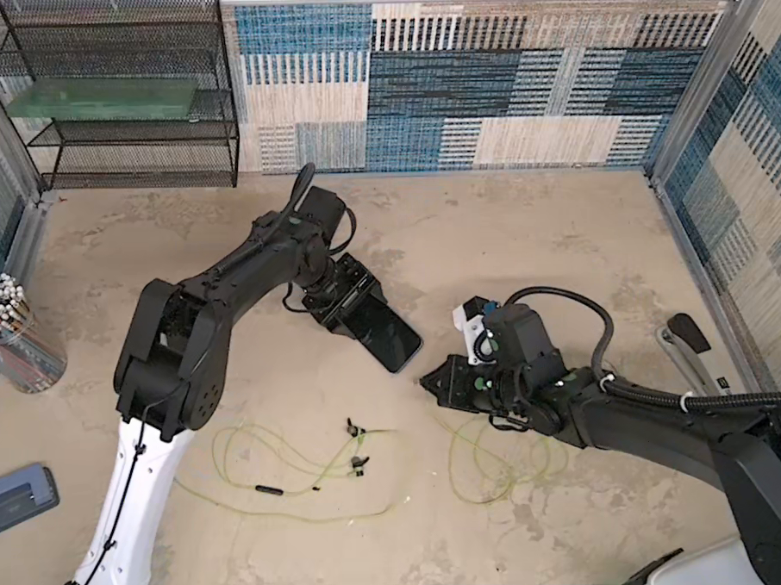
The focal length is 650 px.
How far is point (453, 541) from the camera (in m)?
0.825
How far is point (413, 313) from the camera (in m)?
1.050
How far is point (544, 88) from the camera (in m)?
1.140
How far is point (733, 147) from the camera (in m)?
1.058
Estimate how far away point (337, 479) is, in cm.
88.2
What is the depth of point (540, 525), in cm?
83.8
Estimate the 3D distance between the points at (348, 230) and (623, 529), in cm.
52.5
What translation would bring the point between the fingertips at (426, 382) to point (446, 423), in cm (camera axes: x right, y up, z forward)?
3.1, -6.0, 1.0
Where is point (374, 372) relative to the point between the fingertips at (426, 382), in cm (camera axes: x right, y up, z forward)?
-6.7, 0.0, 7.3
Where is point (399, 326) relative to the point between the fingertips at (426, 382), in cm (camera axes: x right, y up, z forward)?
-3.0, 7.2, 6.3
